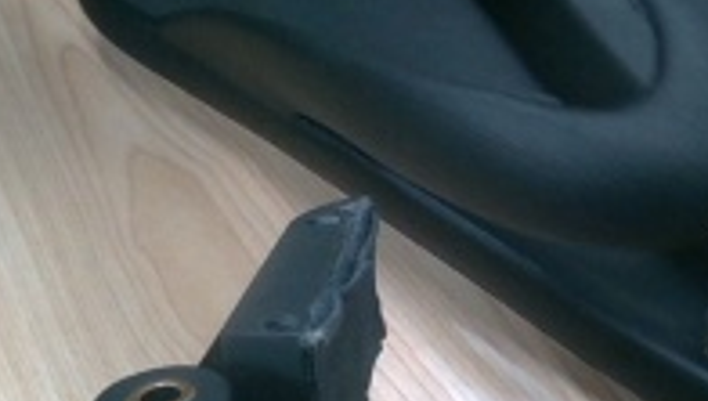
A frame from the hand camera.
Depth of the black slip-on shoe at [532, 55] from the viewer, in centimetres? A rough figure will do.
16 cm
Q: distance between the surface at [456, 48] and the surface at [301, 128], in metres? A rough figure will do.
0.05 m
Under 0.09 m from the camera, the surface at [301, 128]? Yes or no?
no
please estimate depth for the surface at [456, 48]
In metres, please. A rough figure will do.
0.17 m
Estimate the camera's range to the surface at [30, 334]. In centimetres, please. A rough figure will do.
21 cm
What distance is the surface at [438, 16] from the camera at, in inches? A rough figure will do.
7 in
